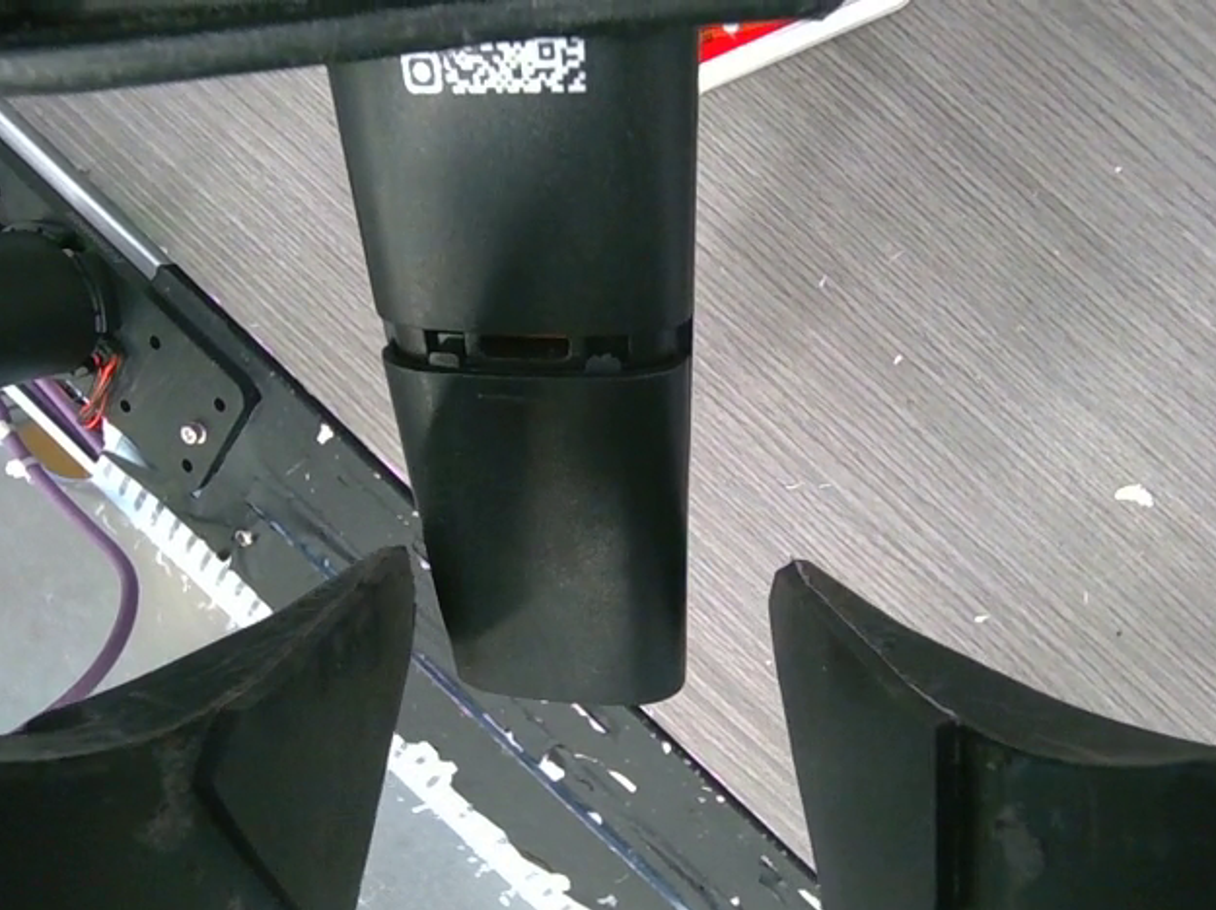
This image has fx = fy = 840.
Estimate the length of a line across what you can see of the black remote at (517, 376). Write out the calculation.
Actual size ≈ 3.8 cm
Opposite edges: (391, 388), (691, 361)
Apparent size = √((691 - 391)² + (388 - 361)²) = 301 px
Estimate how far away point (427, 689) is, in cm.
38.3
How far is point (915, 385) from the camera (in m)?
0.270
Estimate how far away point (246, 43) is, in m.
0.068
